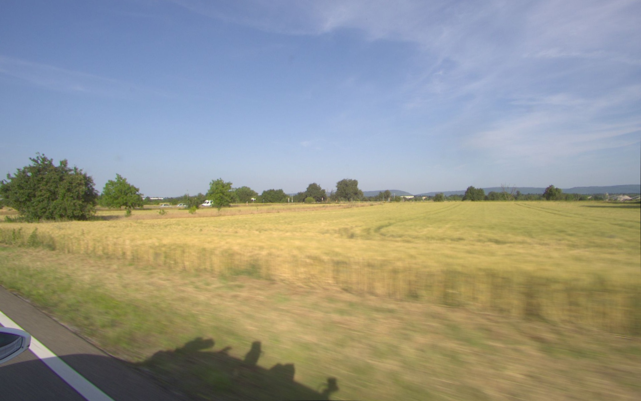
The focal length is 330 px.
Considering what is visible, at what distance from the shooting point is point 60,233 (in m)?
12.9

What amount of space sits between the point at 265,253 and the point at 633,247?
12.2 m

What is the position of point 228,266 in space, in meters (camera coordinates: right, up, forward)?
(-2.21, -1.37, 7.81)

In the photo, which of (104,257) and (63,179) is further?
(63,179)

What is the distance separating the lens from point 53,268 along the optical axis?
8208 millimetres

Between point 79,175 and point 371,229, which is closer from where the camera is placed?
point 371,229

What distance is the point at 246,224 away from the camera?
22.0 m

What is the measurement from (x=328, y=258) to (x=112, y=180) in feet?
254

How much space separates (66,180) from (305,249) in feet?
93.8

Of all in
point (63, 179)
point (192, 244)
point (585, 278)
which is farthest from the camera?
point (63, 179)

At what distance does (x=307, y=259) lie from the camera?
7283mm

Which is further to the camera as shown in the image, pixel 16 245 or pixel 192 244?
pixel 16 245

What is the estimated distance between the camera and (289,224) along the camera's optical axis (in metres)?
22.6

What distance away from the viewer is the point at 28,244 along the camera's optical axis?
46.5ft

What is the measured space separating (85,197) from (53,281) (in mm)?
27922

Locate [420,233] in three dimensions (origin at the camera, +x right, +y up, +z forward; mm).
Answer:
(5022, -1315, 16453)

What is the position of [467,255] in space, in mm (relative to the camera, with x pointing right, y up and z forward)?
(3763, -1199, 8403)

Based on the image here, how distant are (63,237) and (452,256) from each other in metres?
14.0

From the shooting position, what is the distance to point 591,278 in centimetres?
487

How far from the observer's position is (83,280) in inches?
274

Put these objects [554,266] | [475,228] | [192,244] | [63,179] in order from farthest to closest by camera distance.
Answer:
[63,179], [475,228], [192,244], [554,266]

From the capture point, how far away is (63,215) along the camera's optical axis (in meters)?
26.0

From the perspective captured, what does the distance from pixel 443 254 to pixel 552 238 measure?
341 inches
